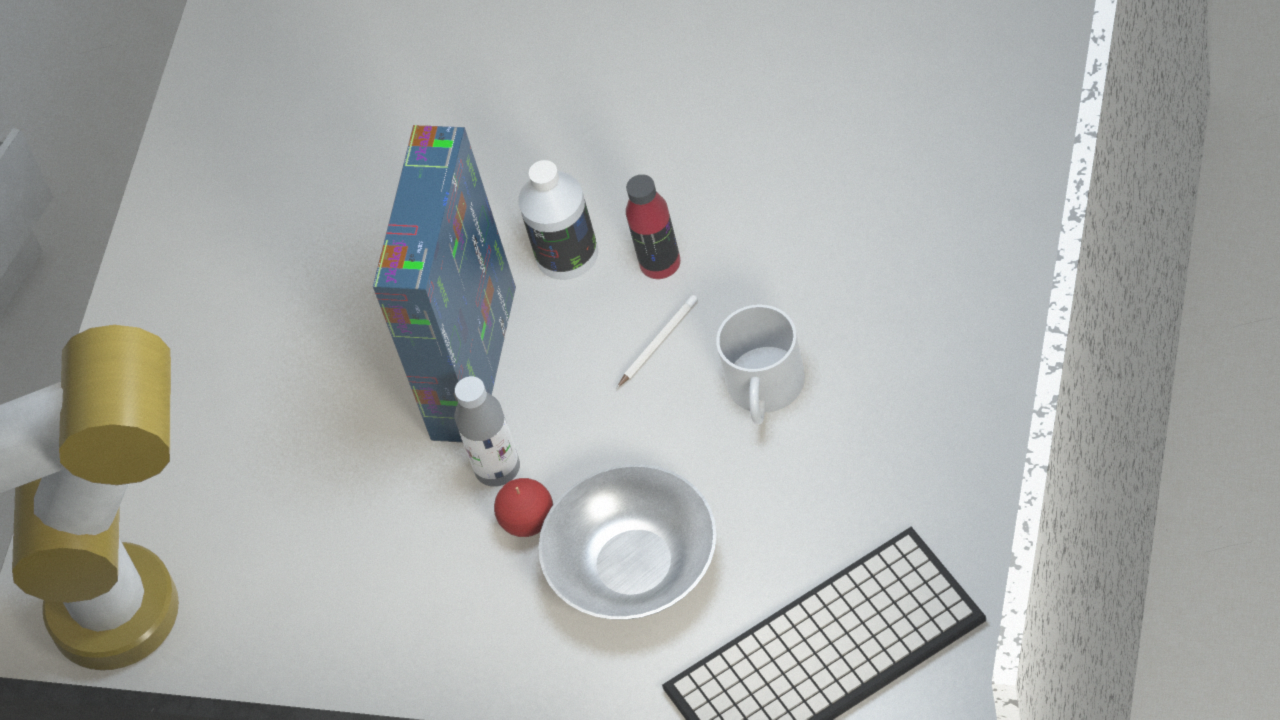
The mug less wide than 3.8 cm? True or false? False
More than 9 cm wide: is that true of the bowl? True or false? True
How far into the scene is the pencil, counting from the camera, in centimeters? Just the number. 373
